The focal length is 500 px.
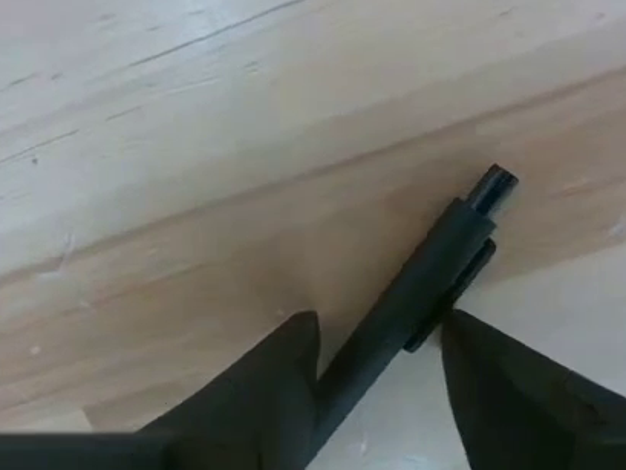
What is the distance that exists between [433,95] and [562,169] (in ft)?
0.097

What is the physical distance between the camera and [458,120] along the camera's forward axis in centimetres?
9.4

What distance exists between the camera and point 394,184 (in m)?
0.097

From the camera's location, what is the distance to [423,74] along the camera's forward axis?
0.301 feet

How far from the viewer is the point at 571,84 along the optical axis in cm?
9.1

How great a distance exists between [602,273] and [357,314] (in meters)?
0.052

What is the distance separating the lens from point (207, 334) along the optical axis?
0.107 meters

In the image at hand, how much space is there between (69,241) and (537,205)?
95 millimetres

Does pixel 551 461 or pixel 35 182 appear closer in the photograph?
pixel 551 461

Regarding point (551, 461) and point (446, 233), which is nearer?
point (551, 461)

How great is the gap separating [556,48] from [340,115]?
0.041 m

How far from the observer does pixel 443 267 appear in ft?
0.319

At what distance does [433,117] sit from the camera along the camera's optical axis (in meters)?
0.094

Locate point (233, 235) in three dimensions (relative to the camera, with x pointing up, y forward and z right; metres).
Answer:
(0.000, 0.101, -0.016)

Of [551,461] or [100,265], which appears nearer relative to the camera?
[551,461]

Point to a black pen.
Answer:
[429, 276]

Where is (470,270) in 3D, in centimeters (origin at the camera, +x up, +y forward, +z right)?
(-0.7, 9.9, 3.2)

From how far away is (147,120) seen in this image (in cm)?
9.6
